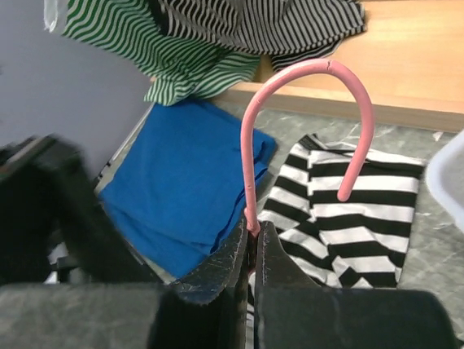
If you stood in front of the camera facing into its lens, which hand would be on the side of the green-and-white striped garment at (116,23): right or left?

right

Which border of the frame, right or left, lies furthest from the green-and-white striped garment at (116,23)?

right

